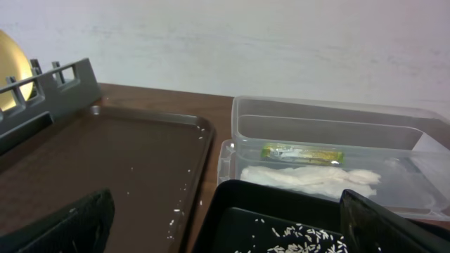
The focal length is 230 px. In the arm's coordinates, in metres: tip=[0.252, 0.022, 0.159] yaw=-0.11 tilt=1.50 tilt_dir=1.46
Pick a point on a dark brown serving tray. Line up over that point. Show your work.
Dark brown serving tray: at (133, 151)
Going straight down, the gripper lands: below the picture
Error right in the picture ≈ -0.150 m
Error up in the picture ≈ 0.251 m
Picture right, in the arm's axes = (cos(yaw), sin(yaw)) = (cos(-0.11), sin(-0.11)) = (0.994, -0.110)
Picture up, in the arm's axes = (-sin(yaw), cos(yaw)) = (0.110, 0.994)
Move = error right × picture right + error up × picture up = -0.150 × (0.994, -0.110) + 0.251 × (0.110, 0.994) = (-0.121, 0.266) m
Target = tip + move = (0.252, 0.022) + (-0.121, 0.266) = (0.131, 0.288) m
Distance to move = √((-0.121)² + 0.266²) = 0.292 m
Lined up already (within 0.02 m)? 0.292 ≥ 0.02, so no
